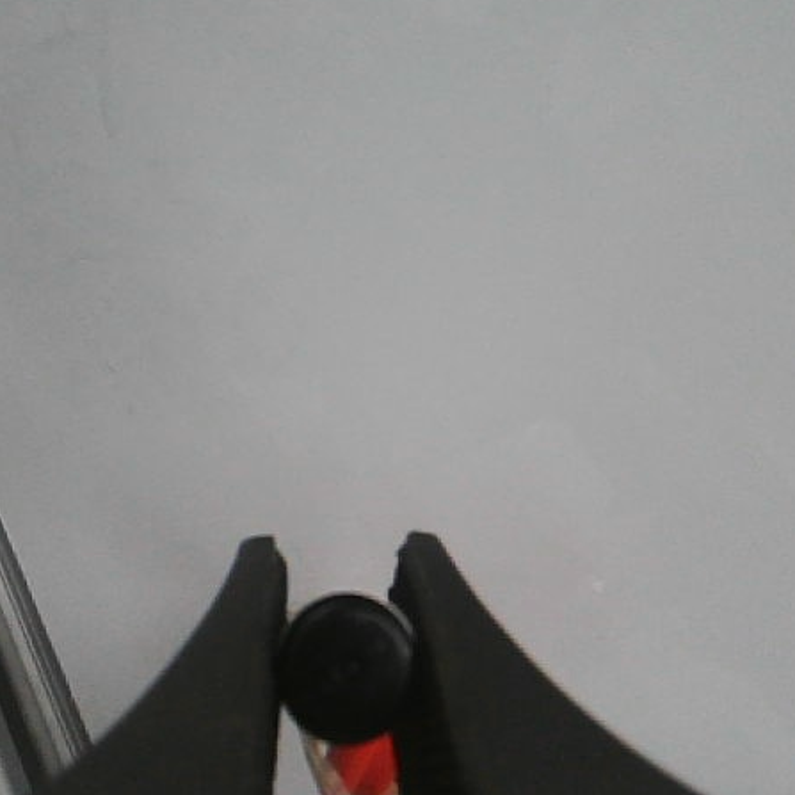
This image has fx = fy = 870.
**Is the black cap seen at (345, 648)'s width bigger than 3 centimetres?**
nope

